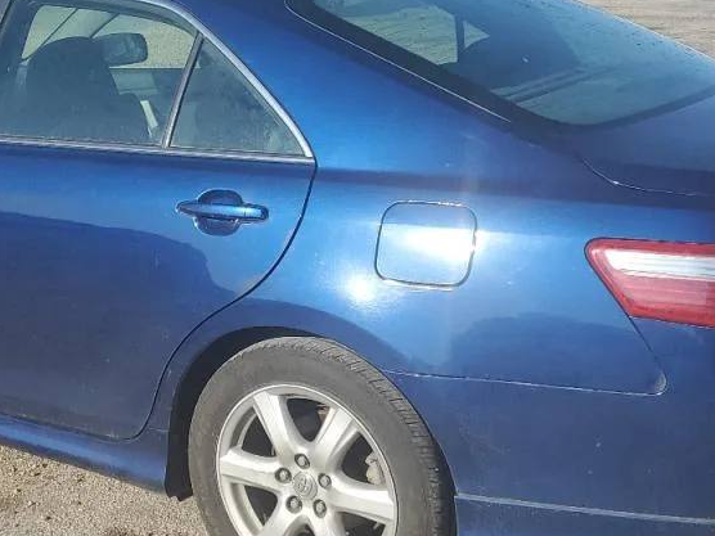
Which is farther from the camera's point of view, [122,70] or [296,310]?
[122,70]

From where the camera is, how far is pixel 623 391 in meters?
2.94

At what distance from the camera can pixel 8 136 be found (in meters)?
3.82

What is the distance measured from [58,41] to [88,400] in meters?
1.02

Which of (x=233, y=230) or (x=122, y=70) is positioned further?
(x=122, y=70)

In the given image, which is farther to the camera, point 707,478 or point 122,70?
point 122,70

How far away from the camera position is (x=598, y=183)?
303 centimetres

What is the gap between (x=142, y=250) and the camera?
3459mm

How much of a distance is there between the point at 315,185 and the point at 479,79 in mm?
494

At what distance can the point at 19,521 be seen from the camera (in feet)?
13.1

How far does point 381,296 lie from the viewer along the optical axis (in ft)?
10.2

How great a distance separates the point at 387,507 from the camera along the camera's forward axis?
3230 millimetres

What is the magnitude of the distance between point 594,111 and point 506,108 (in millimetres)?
271

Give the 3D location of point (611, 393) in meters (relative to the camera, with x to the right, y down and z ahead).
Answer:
(0.52, 0.26, 2.95)

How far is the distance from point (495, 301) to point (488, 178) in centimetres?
28

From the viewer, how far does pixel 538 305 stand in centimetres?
298

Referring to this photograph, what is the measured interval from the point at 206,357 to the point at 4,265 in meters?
0.66

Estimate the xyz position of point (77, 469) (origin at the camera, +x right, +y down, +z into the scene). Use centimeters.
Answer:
(-86, 62, 432)

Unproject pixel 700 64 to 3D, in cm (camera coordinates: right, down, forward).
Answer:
(96, -57, 410)

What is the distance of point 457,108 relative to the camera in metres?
3.23

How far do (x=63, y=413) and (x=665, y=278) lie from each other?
166cm
